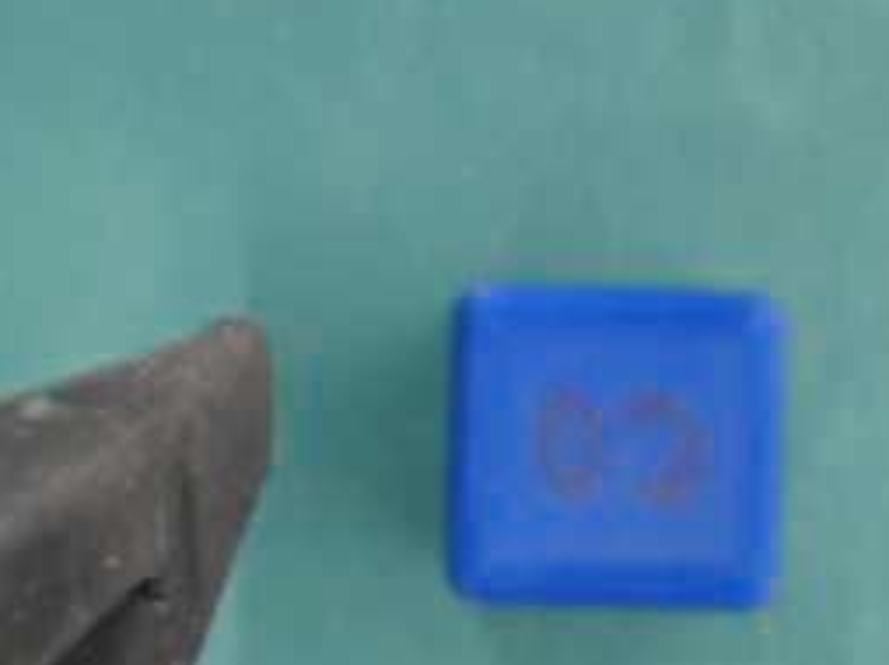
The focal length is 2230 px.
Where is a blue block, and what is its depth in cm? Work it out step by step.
Location: (614, 449)
Edge pixels: (449, 441), (781, 451)
Size in the image = sqrt((781 - 449)^2 + (451 - 441)^2) = 332 px
Actual size ≈ 3.9 cm
Distance from the camera = focal length * actual size / size in the image = 2230 * 3.9 / 332 = 26.2 cm
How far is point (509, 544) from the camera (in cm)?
25.7
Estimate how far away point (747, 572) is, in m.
0.26
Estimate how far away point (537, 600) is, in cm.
25.7
